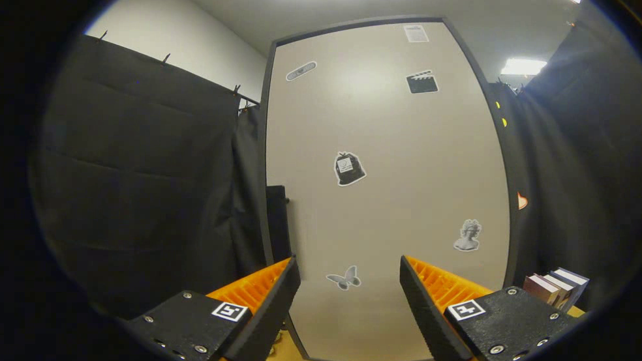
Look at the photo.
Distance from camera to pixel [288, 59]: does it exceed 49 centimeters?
no
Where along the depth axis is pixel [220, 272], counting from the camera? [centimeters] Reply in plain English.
Pixel [220, 272] is at a depth of 88.5 centimeters.
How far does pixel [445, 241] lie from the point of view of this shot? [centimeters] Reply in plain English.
Pixel [445, 241] sits 22.4 centimeters from the camera.
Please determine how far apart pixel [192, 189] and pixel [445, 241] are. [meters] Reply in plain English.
Pixel [445, 241] lies at a distance from pixel [192, 189] of about 0.996 meters.
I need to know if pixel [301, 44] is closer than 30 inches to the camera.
yes
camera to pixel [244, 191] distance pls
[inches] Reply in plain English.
Pixel [244, 191] appears at a camera distance of 42.2 inches.
